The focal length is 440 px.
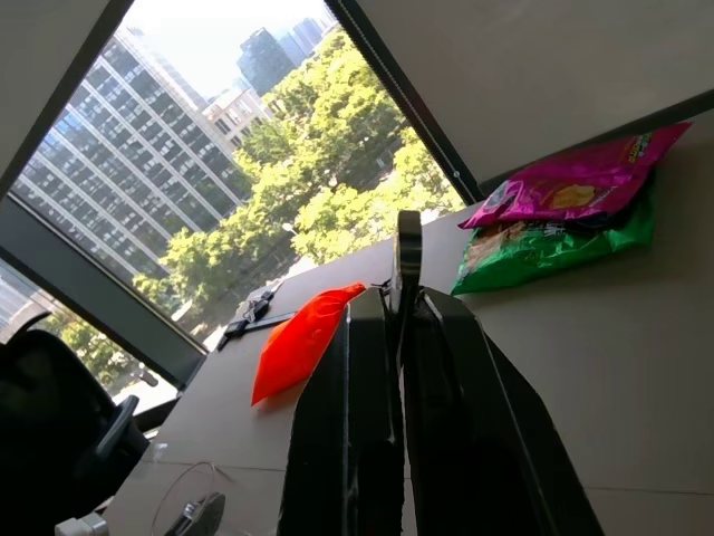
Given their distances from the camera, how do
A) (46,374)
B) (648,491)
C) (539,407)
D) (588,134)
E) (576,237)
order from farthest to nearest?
1. (46,374)
2. (588,134)
3. (576,237)
4. (648,491)
5. (539,407)

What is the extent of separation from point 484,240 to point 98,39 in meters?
0.865

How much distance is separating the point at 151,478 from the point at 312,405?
72.2cm

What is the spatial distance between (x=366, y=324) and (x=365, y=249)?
685mm

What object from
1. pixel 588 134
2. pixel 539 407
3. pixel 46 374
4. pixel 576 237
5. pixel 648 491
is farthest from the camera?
pixel 46 374

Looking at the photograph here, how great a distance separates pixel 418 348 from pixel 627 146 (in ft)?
1.567

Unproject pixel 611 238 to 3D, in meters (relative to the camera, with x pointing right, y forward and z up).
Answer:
(0.215, 0.377, 0.040)

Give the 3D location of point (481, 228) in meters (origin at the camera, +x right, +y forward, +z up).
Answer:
(0.148, 0.533, 0.067)

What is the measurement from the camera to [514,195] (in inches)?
19.31

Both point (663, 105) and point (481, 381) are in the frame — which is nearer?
point (481, 381)

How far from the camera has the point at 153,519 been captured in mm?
580

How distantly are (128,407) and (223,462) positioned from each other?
0.478 metres

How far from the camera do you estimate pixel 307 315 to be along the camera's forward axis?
56.3cm

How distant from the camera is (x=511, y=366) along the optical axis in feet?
0.229

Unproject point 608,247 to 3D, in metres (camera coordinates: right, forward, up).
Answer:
(0.214, 0.380, 0.033)

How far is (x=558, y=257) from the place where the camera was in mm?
410

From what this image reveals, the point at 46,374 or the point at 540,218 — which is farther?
the point at 46,374

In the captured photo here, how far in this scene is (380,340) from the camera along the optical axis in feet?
0.242

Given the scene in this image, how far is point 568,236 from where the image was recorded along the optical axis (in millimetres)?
415

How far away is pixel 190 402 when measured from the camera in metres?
0.787

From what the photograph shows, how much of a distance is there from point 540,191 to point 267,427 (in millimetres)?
419

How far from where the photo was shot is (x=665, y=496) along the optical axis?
10.07 inches

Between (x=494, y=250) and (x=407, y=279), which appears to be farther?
(x=494, y=250)
